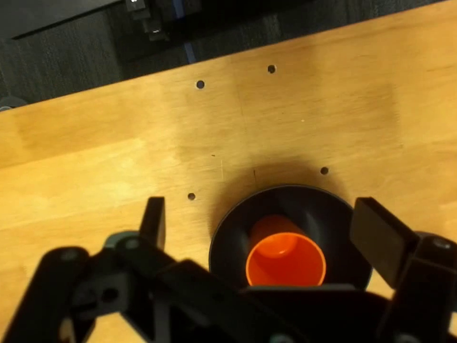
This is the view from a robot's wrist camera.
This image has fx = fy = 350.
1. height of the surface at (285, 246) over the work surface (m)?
roughly 0.026m
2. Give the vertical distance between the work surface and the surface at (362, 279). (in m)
roughly 0.057m
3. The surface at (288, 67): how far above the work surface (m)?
roughly 0.000m
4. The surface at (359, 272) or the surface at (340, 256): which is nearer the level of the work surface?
the surface at (340, 256)
